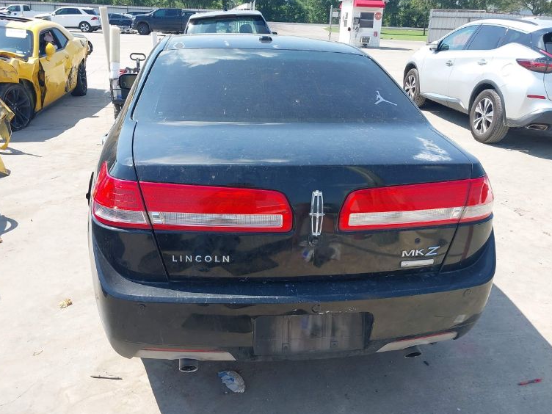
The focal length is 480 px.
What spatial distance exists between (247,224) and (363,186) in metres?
0.51

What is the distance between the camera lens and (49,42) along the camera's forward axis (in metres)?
8.66

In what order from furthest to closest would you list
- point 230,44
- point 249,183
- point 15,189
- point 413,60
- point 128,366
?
point 413,60 → point 15,189 → point 230,44 → point 128,366 → point 249,183

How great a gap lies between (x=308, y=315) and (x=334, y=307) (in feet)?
0.37

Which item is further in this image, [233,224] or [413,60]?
[413,60]

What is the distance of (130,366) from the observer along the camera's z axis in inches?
106

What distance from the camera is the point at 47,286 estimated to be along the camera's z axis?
340 cm

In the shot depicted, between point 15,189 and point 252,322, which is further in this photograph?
point 15,189

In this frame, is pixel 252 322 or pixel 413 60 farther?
pixel 413 60

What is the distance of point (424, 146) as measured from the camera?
2.32m

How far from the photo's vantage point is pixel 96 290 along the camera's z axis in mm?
2116

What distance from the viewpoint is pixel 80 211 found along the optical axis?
4628mm

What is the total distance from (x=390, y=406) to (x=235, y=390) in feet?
2.66

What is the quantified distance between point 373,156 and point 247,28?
8853mm

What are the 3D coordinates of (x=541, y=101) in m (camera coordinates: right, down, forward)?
(3.56, -1.41, 6.55)

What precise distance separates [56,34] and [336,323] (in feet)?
30.4

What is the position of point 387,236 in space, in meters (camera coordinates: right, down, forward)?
(0.48, 0.13, 2.08)

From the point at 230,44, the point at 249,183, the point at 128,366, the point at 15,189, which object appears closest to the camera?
the point at 249,183

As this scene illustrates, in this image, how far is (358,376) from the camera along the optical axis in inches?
106

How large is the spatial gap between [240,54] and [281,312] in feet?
5.90

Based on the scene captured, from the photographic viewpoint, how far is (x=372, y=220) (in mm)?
2029

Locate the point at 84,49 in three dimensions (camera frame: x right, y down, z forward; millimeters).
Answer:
(-4246, -3495, 10627)

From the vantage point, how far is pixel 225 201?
1928 mm
